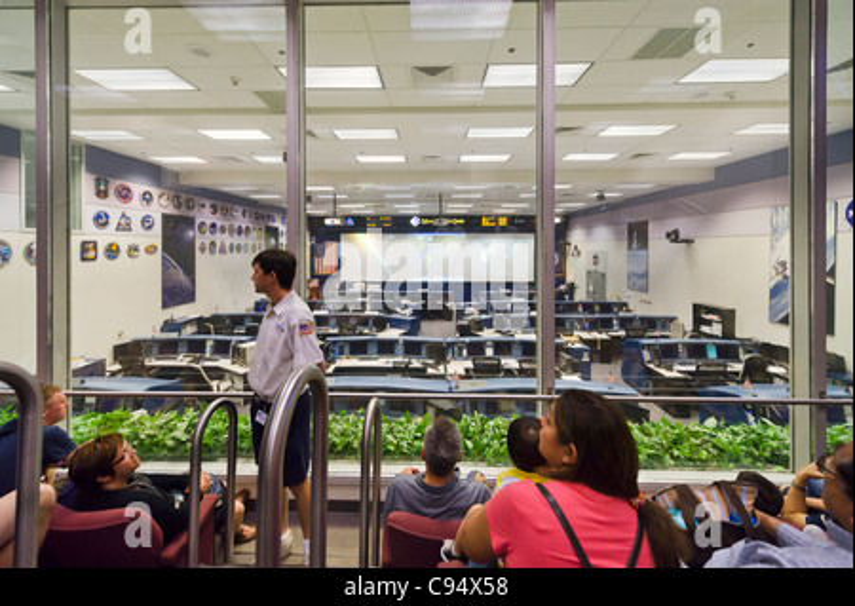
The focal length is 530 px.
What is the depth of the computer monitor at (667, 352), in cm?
668.0
